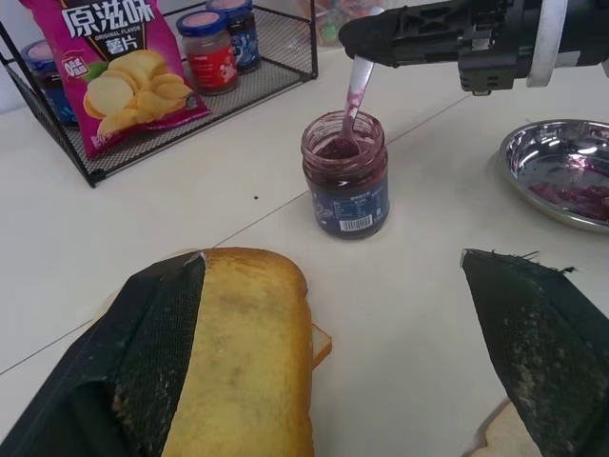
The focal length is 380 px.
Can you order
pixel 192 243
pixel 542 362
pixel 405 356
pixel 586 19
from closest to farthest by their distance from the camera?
pixel 542 362
pixel 586 19
pixel 405 356
pixel 192 243

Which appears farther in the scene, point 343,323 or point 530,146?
point 530,146

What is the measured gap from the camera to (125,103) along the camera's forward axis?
0.360 meters

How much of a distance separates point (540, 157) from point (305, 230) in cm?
21.7

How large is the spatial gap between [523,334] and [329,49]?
1.850 ft

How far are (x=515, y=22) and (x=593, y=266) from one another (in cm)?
17.2

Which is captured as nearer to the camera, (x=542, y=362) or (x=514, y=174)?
(x=542, y=362)

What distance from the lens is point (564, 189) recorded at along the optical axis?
301 mm

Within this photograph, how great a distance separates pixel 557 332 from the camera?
0.063m

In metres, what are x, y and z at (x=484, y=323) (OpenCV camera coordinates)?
(0.043, 0.022, 0.090)

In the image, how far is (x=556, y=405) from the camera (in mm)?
65

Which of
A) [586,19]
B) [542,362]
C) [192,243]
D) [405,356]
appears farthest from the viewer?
[192,243]

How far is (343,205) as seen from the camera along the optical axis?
0.865 ft

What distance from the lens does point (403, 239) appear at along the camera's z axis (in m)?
0.284

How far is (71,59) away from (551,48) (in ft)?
1.171

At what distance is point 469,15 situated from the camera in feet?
0.628

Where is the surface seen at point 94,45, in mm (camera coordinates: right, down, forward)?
(-181, -162, 326)

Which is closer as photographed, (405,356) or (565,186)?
(405,356)

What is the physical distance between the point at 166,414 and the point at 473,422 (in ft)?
0.575

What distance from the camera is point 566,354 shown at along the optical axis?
61 millimetres

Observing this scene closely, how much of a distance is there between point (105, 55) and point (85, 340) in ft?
1.155

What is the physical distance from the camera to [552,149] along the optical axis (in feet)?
1.079

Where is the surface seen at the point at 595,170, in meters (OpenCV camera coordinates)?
(0.244, -0.050, 0.313)
